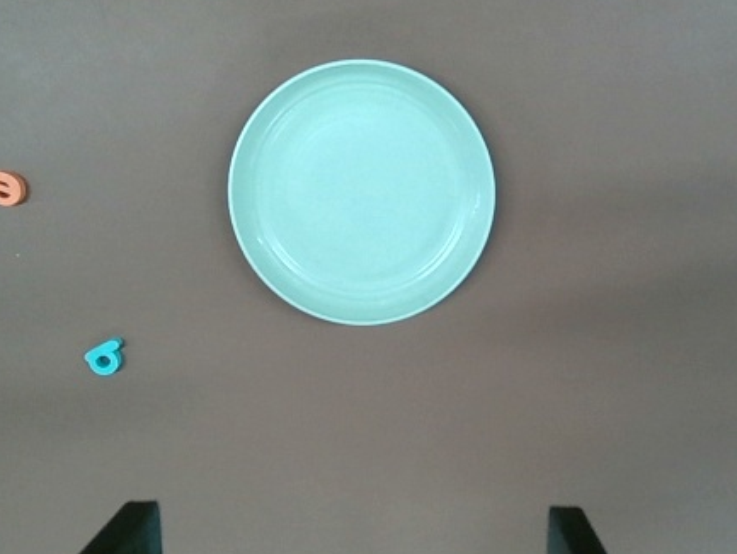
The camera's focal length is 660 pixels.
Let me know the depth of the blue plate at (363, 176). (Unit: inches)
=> 19.9 in.
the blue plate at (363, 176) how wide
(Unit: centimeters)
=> 19.8 cm.
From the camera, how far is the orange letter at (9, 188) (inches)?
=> 19.6 in.
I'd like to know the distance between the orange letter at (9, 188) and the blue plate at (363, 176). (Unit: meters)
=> 0.270 m.
